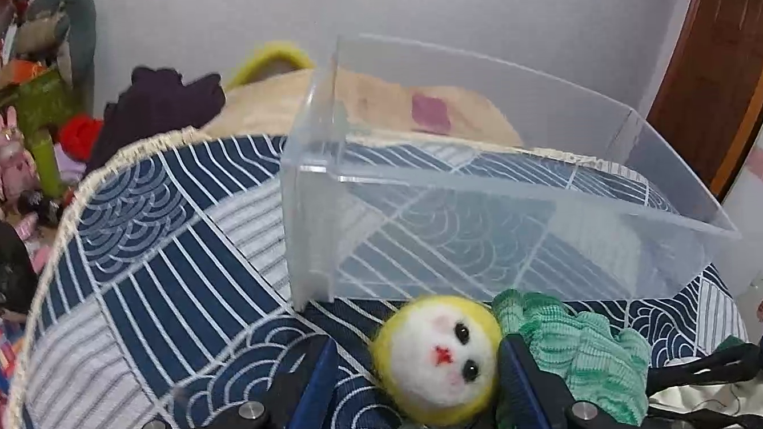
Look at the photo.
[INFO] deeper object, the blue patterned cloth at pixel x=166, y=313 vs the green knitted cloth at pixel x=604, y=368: the blue patterned cloth
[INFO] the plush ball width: 1.6in
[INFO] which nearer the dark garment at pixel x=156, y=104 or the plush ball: the plush ball
